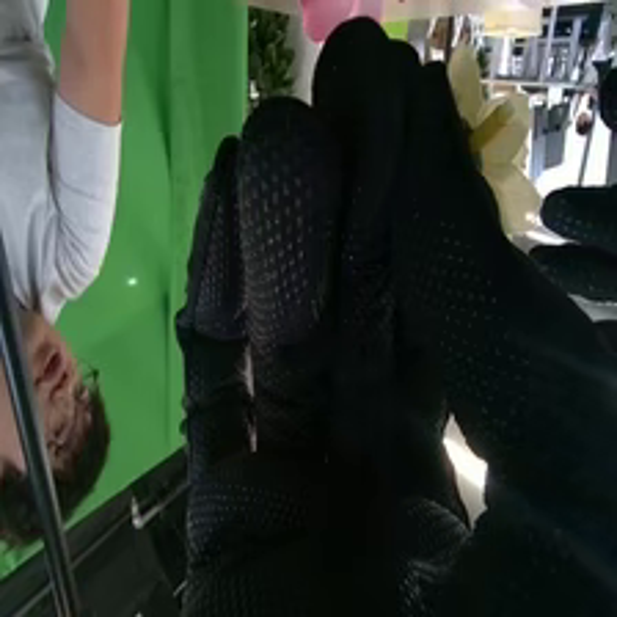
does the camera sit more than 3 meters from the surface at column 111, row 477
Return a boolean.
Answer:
false
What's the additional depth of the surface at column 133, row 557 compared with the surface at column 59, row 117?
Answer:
Approximately 1.57 meters.
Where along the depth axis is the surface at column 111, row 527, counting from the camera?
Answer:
Estimated at 2.19 meters.
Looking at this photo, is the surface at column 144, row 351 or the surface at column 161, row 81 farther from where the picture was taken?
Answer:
Looks like the surface at column 144, row 351.
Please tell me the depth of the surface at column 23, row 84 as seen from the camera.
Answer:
About 0.54 meters from the camera.
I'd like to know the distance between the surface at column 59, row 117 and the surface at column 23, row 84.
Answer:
~0.09 meters
